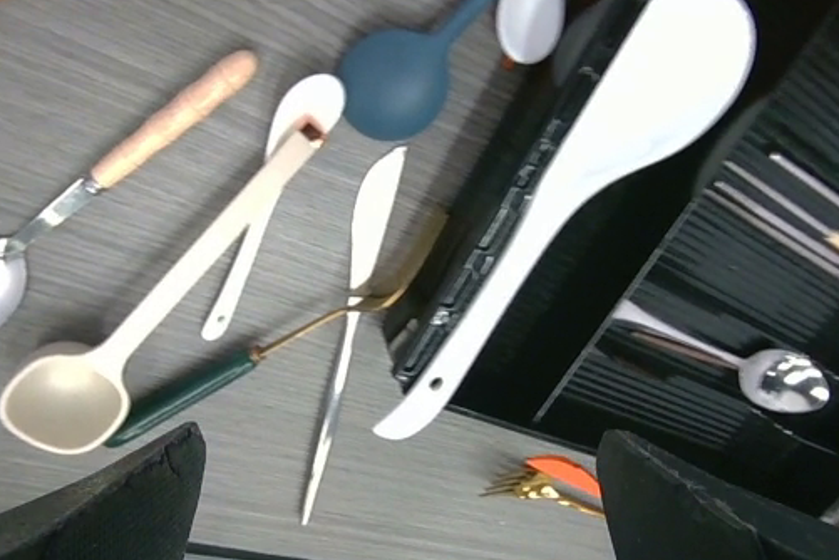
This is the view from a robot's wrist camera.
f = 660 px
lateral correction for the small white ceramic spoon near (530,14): right
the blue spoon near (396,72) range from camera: 24 cm
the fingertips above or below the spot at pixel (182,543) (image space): above
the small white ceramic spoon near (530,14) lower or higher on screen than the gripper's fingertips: higher
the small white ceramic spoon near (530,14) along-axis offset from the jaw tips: 17 cm
